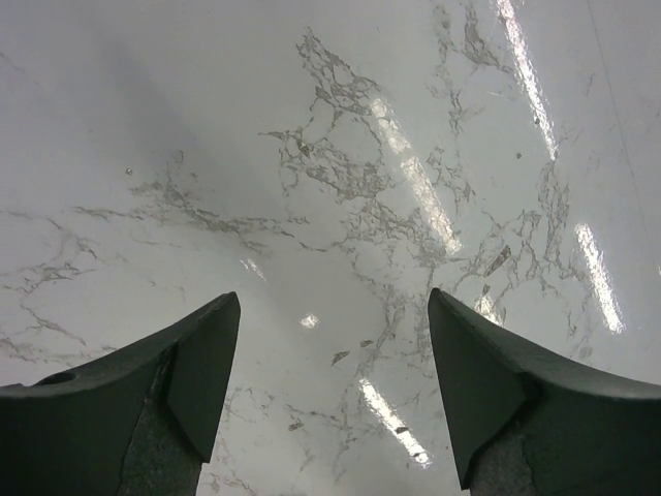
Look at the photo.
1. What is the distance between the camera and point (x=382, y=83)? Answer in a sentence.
From where the picture was taken, point (x=382, y=83) is about 8.5 in away.
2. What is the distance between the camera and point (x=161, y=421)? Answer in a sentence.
From where the picture was taken, point (x=161, y=421) is about 3.3 in away.
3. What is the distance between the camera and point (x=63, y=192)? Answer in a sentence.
From where the picture was taken, point (x=63, y=192) is about 7.8 in away.
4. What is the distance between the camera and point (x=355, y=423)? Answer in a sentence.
From where the picture was taken, point (x=355, y=423) is about 11.8 in away.
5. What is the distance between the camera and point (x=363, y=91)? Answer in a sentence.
From where the picture was taken, point (x=363, y=91) is about 8.5 in away.
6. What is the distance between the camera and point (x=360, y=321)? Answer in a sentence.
From where the picture was taken, point (x=360, y=321) is about 10.5 in away.
